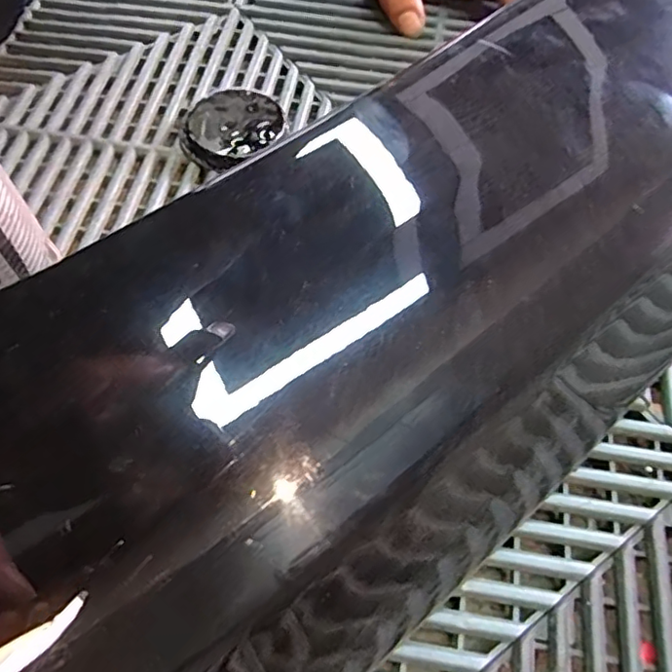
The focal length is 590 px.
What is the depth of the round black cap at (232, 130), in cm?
34.6
